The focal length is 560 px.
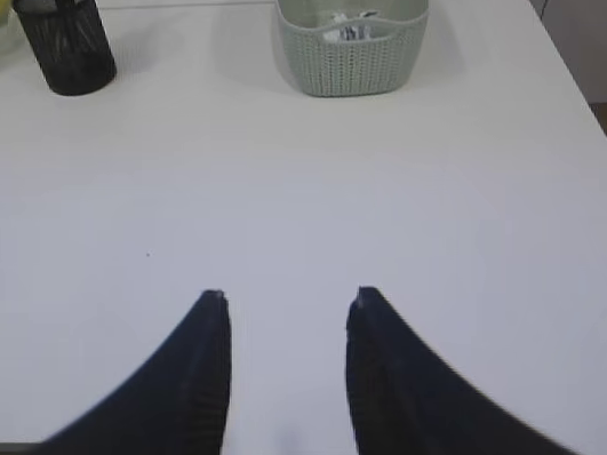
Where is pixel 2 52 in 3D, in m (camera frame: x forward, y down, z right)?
(0.689, -0.221, -0.378)

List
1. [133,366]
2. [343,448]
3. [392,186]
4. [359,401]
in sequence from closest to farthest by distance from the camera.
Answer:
[359,401] < [343,448] < [133,366] < [392,186]

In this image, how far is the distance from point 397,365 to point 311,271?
14.68 inches

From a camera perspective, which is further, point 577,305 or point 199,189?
point 199,189

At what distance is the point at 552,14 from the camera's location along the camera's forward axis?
1436mm

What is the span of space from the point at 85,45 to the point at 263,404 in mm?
429

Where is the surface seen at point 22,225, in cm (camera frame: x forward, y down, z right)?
(50.6, -0.2, -25.4)

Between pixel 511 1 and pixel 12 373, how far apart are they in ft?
2.237

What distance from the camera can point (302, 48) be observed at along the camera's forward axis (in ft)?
1.799

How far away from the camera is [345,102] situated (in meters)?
0.596

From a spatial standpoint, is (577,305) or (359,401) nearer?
(359,401)

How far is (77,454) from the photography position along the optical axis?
0.066m

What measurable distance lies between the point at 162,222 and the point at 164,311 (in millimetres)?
93

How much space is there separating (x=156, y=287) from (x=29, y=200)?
0.171 meters

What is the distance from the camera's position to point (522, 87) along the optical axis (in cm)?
59.6

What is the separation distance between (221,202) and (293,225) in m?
0.073

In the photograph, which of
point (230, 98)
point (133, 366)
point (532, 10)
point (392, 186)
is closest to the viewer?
point (133, 366)

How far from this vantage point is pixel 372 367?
0.312 ft

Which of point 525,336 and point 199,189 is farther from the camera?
point 199,189

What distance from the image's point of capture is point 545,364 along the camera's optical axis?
403 mm

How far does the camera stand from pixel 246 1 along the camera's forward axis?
742 mm

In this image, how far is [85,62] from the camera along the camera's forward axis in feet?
1.986

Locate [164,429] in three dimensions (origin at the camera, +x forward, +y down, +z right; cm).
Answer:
(7.2, 2.5, -1.7)
